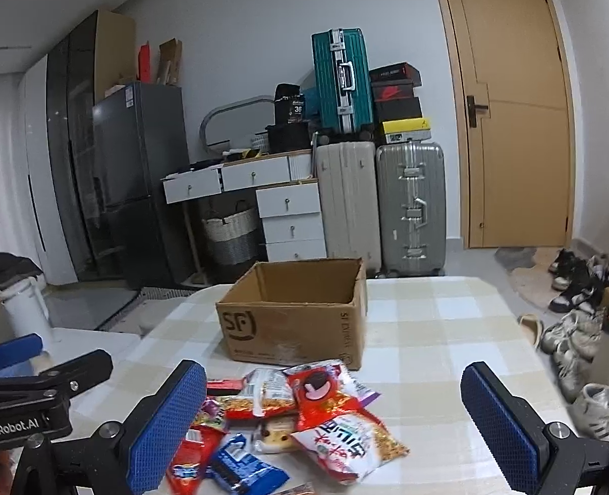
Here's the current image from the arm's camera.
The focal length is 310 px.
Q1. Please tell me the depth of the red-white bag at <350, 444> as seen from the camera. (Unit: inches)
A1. 9.0

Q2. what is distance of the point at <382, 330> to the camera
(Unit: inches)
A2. 19.0

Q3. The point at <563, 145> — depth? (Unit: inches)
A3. 66.3

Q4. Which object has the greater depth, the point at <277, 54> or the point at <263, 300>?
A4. point at <277, 54>

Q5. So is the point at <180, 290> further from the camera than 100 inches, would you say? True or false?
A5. False.

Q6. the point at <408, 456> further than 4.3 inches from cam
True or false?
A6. True.

